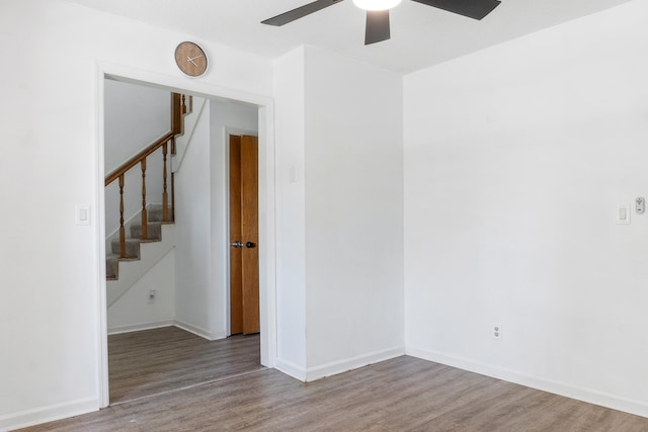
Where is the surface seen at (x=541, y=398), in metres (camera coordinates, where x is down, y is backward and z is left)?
(1.16, -2.94, -1.38)

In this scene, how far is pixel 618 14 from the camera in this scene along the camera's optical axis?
278cm

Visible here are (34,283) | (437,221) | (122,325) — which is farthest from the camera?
(122,325)

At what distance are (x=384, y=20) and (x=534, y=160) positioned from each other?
152cm

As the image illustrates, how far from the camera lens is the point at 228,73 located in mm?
3395

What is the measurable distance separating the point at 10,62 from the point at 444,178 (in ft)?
9.75

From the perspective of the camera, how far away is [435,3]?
7.04 ft

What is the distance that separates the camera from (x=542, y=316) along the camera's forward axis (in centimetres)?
310

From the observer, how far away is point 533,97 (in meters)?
3.16

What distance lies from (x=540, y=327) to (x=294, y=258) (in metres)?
1.76

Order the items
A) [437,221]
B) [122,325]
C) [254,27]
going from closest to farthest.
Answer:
[254,27] → [437,221] → [122,325]

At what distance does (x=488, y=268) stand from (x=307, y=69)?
77.8 inches

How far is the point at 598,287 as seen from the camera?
9.32 ft

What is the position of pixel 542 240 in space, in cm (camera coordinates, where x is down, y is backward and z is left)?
(16, -310, -146)

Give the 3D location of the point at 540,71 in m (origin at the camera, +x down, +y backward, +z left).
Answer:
(-0.98, -3.13, -1.46)

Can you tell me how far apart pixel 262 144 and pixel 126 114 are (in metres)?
2.70

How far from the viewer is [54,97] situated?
105 inches

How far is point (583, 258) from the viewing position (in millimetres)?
2904

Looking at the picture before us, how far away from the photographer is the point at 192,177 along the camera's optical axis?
498 cm

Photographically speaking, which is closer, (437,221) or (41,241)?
(41,241)

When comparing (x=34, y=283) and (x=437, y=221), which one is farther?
(x=437, y=221)

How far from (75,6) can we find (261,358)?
108 inches

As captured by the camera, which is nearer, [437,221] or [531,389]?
[531,389]
